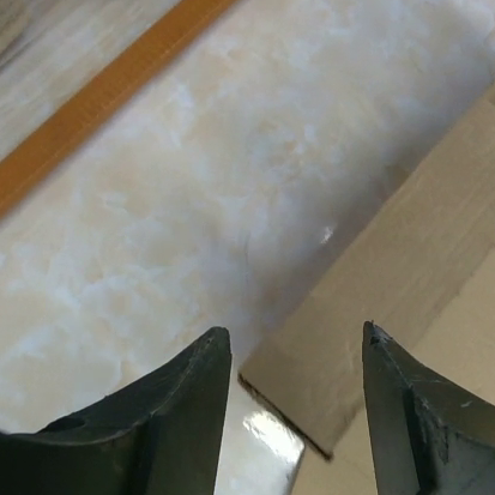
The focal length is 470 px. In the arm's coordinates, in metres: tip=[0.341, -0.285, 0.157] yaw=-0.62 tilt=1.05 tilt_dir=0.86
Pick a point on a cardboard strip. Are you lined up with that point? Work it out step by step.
Cardboard strip: pixel (1, 189)
Where the gripper would land if it went straight down: (278, 342)
Offset right in the image ≈ -0.143 m
Offset up in the image ≈ 0.081 m
Image right, in the arm's axes = (cos(yaw), sin(yaw)) = (cos(-0.62), sin(-0.62)) = (0.814, -0.581)
Image up, in the arm's axes = (-sin(yaw), cos(yaw)) = (0.581, 0.814)
Move = offset right · image right + offset up · image up = -0.143 · (0.814, -0.581) + 0.081 · (0.581, 0.814) = (-0.069, 0.149) m
New position = tip + move = (0.341, -0.285) + (-0.069, 0.149) = (0.272, -0.136) m
Distance to move = √((-0.069)² + 0.149²) = 0.164 m
Lined up (within 0.02 m)? 0.164 ≥ 0.02, so no
